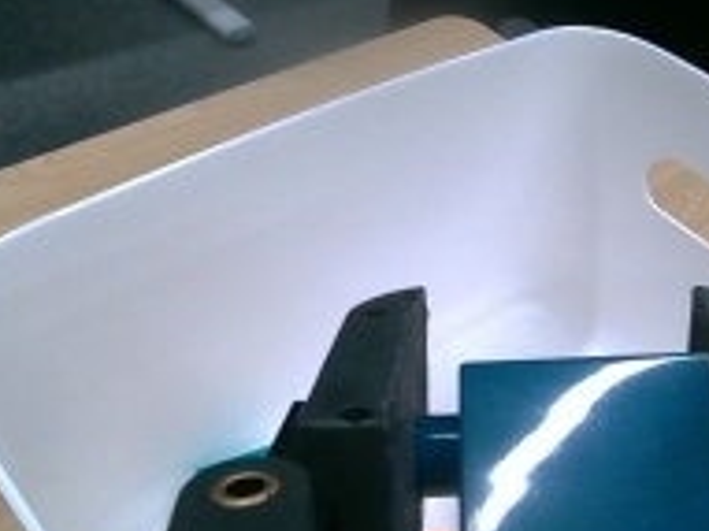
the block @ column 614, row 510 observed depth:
82 millimetres
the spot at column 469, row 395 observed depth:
94 millimetres
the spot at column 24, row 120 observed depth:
1540 millimetres
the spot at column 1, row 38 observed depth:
1718 millimetres
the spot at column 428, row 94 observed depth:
279 millimetres
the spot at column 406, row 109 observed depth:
276 millimetres
